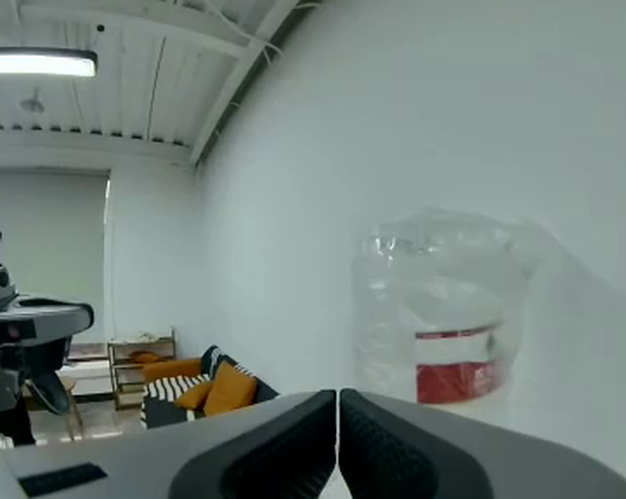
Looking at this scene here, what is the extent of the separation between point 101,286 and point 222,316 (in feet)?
4.61

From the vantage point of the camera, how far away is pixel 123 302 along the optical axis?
2.22 m

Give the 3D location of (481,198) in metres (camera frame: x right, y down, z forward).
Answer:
(0.339, -0.110, 0.467)

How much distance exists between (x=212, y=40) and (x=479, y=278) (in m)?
1.74

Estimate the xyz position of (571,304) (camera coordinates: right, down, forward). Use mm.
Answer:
(430, 86, 312)

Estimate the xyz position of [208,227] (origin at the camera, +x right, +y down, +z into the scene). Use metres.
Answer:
(-0.923, -0.197, 2.279)

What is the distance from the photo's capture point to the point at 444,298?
28.2 centimetres

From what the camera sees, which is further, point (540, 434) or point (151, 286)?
point (151, 286)

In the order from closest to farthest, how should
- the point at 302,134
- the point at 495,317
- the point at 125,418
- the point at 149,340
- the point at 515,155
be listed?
the point at 495,317 → the point at 515,155 → the point at 302,134 → the point at 125,418 → the point at 149,340

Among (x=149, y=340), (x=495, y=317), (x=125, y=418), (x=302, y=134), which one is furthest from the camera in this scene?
(x=149, y=340)

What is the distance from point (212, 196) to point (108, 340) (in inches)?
65.70

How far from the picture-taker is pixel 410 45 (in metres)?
0.62

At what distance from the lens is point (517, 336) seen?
0.29m

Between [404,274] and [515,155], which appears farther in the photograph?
[515,155]

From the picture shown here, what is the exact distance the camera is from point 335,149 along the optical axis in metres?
0.88

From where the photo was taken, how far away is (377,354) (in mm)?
317

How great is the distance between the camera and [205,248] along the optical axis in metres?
2.35

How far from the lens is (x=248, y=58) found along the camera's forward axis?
1.38m

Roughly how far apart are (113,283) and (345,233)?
2466mm

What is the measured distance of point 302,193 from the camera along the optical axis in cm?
103.5

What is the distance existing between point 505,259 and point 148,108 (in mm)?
2679

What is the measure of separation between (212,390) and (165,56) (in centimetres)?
217.7

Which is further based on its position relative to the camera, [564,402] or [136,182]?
[136,182]
